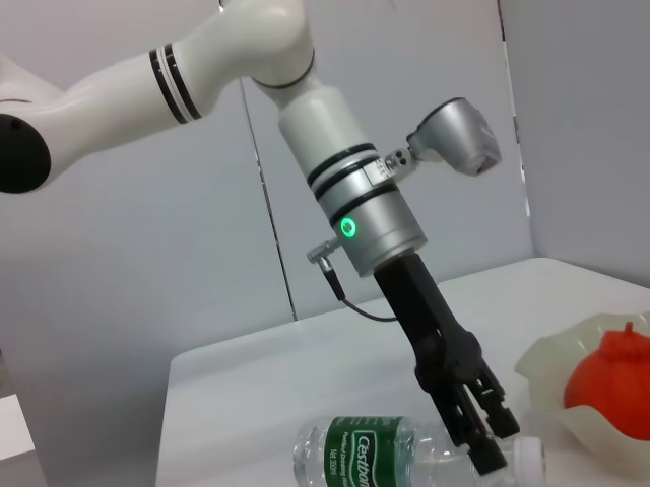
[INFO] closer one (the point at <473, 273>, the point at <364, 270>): point at <364, 270>
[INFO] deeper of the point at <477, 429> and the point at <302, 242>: point at <302, 242>
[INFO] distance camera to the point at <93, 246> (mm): 861
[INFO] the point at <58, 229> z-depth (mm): 846
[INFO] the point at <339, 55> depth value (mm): 897
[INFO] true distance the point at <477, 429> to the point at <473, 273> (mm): 646
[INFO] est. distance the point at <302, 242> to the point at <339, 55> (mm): 282
